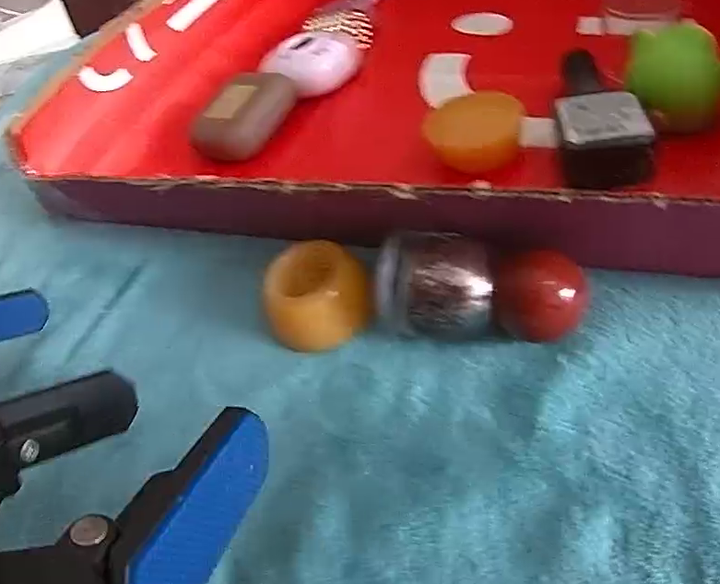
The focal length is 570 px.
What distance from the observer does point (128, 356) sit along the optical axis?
20.4cm

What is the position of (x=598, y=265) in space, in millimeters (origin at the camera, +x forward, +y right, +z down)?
(157, 70, -7)

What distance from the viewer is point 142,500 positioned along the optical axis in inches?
3.35

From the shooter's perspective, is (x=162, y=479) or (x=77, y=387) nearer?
(x=162, y=479)

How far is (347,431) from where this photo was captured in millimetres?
156

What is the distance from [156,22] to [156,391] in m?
0.255

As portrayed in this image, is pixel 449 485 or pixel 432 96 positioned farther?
pixel 432 96

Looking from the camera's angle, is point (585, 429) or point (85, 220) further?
point (85, 220)

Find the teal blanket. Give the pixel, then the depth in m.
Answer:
[589,578], 0.109 m

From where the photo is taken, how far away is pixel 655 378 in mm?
134

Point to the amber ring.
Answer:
[316,293]

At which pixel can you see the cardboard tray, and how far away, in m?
(404, 200), 0.152 m

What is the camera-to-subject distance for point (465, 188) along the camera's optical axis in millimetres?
140

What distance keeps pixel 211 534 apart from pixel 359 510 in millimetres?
55

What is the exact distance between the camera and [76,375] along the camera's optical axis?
0.680 feet

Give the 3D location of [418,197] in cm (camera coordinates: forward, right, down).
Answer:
(14.8, 1.5, -2.5)

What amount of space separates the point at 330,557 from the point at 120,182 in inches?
6.18

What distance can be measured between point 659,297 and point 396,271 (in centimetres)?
7.8

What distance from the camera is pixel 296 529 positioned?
141 millimetres

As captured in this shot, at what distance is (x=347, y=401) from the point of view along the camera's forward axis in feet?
0.532
